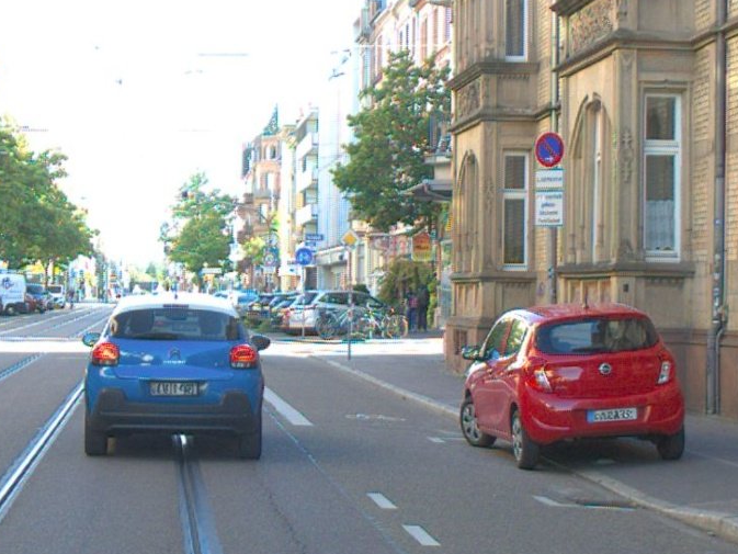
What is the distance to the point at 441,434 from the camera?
811 inches

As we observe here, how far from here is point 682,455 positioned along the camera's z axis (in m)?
17.4

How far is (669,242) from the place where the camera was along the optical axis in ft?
77.3

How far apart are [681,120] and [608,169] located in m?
1.24

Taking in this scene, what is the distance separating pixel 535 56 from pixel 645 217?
9831 mm

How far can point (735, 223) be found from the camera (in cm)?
2211

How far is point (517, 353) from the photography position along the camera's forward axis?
17549 millimetres

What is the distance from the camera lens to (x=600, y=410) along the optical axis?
54.9 ft

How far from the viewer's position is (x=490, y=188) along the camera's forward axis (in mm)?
32525

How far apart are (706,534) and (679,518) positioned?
104cm

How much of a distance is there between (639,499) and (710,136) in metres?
8.80

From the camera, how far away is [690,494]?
582 inches

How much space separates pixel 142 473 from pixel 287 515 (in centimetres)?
286

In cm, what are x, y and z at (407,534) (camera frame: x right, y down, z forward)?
(24, 158, 1146)

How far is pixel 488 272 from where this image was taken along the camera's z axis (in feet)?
107

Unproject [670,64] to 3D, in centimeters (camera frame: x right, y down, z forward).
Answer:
(387, -262, 2332)

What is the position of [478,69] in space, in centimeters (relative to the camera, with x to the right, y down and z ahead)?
(199, -361, 3267)
